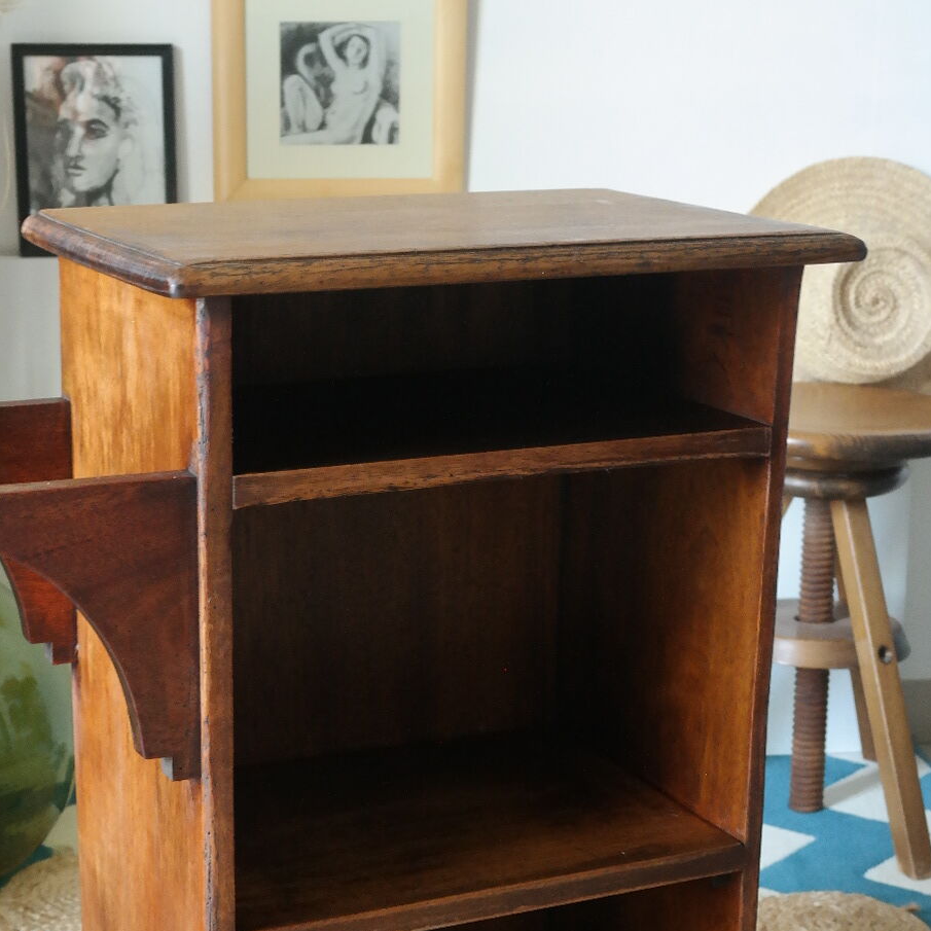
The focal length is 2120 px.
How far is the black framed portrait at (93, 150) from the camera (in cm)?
237.0
